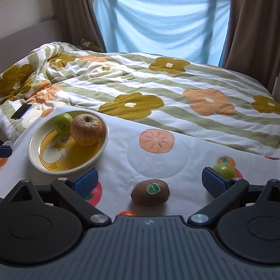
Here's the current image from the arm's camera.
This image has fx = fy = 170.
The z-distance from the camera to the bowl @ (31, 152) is 31.8 cm.
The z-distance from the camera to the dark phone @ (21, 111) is 76.7 cm.
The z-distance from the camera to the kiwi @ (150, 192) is 26.4 cm.
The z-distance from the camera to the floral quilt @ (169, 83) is 97.2 cm.
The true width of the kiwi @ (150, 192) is 6.5 cm.
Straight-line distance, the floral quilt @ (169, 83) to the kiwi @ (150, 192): 80.6 cm.
